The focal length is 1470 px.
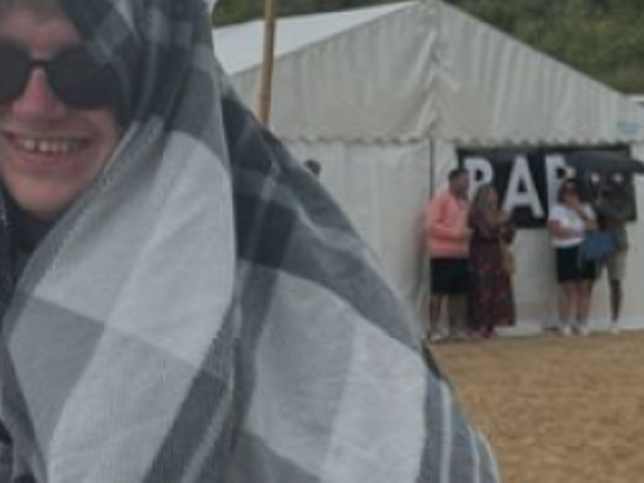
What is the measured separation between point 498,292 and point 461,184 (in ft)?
3.99

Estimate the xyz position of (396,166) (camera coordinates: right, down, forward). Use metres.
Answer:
(0.63, -0.64, 12.66)

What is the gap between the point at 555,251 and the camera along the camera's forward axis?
1333 centimetres

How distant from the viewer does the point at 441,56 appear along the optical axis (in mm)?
12788

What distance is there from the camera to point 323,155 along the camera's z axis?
12.1 metres

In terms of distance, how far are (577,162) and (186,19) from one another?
495 inches

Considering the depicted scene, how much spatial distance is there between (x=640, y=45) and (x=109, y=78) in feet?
109

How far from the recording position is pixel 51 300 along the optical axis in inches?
44.4

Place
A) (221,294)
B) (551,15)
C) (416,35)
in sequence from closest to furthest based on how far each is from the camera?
(221,294) < (416,35) < (551,15)

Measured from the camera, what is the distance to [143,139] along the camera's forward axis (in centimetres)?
119

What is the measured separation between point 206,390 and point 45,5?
14.7 inches

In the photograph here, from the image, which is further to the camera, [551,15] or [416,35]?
[551,15]

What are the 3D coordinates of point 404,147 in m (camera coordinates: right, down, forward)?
(0.70, -0.80, 12.71)

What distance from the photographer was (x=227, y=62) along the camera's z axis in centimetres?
1252

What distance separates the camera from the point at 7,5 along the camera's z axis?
4.05ft

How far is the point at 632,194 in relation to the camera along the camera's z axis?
13602 mm

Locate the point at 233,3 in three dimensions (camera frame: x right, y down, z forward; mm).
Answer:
(-2926, -7835, 48372)

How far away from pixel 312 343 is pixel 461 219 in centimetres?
1129

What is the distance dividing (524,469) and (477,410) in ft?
6.00

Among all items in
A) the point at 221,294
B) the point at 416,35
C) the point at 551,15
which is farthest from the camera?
the point at 551,15

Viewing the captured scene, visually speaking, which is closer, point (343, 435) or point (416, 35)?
point (343, 435)

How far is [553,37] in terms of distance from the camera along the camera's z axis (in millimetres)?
35582

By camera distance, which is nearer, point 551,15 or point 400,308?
point 400,308
